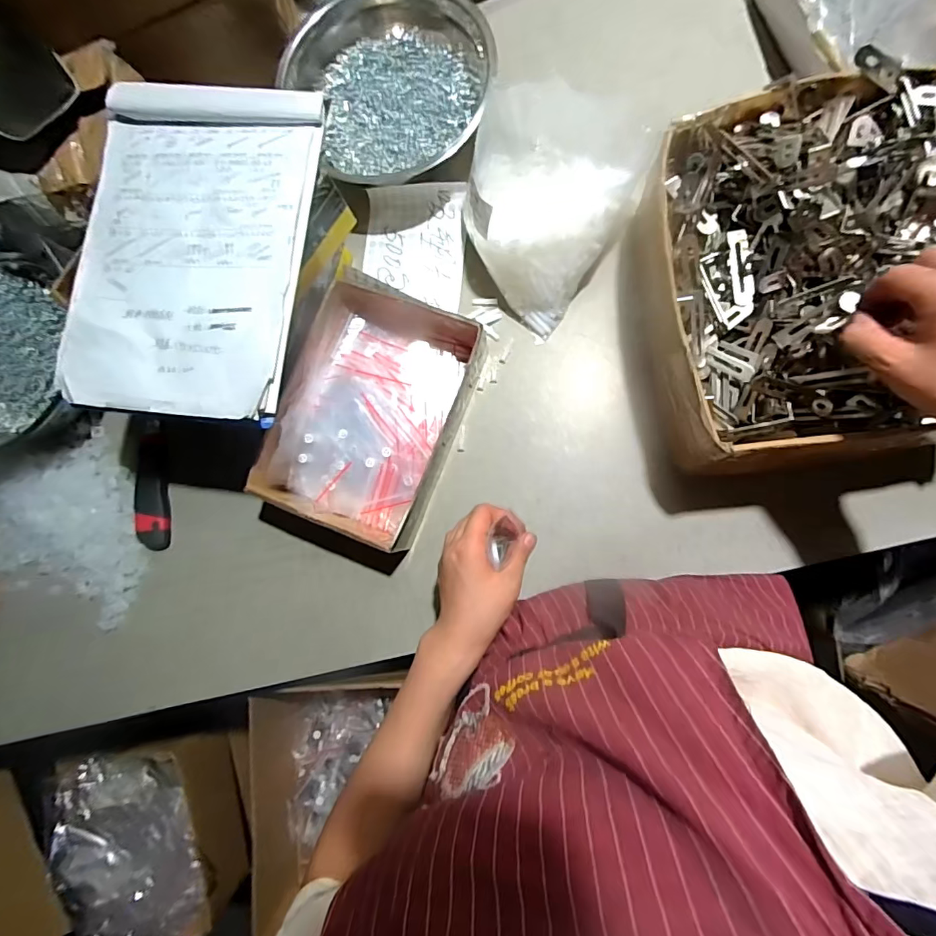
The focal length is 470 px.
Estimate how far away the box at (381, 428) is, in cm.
52.1
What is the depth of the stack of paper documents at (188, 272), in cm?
43.4
